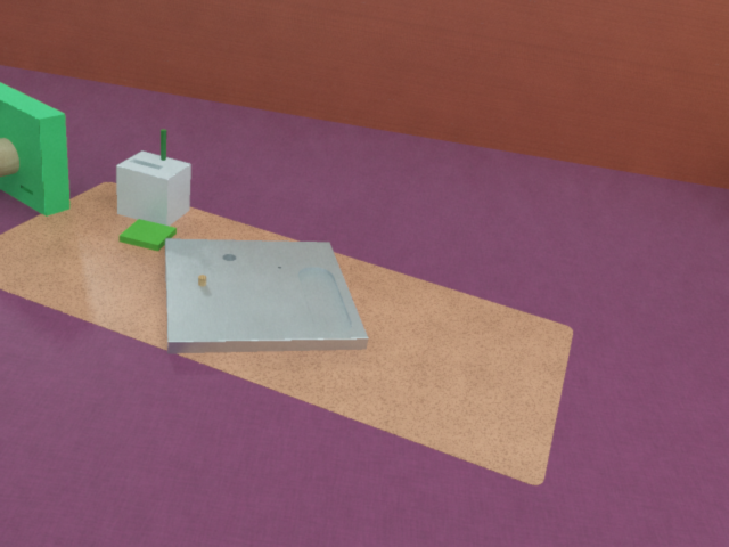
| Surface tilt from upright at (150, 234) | 90 degrees |
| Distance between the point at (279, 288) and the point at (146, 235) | 20 cm |
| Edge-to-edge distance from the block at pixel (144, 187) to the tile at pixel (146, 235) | 1 cm |
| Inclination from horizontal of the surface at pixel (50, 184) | 90 degrees |
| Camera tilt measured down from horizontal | 30 degrees |
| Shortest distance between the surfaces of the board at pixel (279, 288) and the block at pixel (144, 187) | 6 cm |
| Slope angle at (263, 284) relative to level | 0 degrees |
